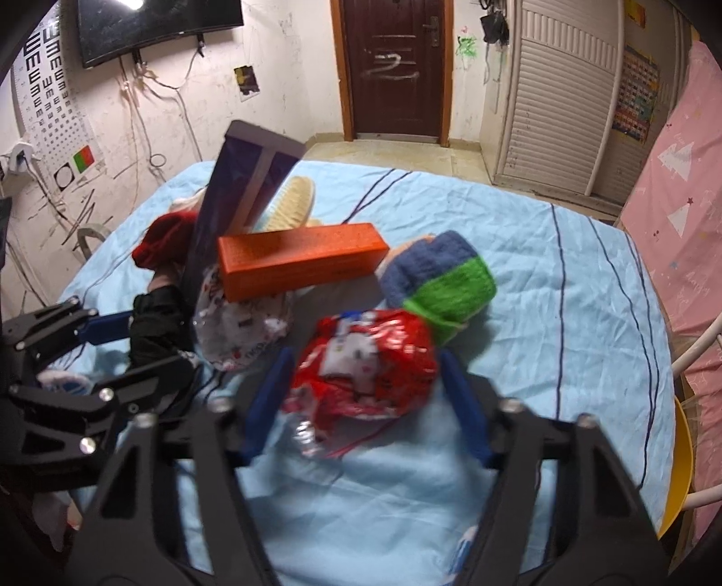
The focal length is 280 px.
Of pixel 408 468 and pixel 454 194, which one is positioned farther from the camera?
pixel 454 194

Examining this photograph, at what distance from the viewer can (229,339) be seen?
12.8 cm

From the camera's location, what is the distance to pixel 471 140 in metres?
2.01

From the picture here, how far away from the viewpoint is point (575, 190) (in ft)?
4.80

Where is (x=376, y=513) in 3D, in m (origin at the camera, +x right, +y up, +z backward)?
(0.004, -0.094, -0.086)

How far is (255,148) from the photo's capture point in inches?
4.57

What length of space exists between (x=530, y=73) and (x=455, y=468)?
5.902ft

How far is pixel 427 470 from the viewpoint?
95 mm

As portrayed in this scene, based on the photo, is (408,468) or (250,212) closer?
(408,468)

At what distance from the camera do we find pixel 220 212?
0.423 feet

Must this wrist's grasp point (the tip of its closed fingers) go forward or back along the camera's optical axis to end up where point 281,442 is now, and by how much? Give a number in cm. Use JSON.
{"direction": "back", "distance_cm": 2.2}

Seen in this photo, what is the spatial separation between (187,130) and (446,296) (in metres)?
1.35

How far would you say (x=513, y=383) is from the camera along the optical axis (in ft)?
0.39

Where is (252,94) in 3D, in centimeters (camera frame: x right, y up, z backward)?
(-68.3, 115.1, -129.1)

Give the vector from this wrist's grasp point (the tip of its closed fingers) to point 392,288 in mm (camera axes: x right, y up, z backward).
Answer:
(12, 34, -4)

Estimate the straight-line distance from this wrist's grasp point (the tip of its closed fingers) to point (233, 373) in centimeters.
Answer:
7.2

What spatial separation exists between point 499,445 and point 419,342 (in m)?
0.05

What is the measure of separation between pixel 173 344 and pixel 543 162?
198.3 cm

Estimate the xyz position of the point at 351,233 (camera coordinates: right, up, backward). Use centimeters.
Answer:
(-0.8, 2.9, -15.5)

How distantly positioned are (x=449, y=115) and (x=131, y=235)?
2.29 m

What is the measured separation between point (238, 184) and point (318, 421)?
4.65 inches

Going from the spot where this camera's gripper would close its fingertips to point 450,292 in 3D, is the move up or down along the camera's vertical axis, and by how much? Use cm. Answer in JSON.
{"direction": "up", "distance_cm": 3.3}

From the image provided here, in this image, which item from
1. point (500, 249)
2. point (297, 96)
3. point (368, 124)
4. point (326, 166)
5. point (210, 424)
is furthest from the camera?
point (368, 124)

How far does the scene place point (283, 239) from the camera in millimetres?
132

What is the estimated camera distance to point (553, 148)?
1.31 metres

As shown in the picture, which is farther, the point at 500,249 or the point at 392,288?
the point at 500,249

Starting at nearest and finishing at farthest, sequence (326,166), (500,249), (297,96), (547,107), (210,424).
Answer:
(210,424), (500,249), (326,166), (547,107), (297,96)
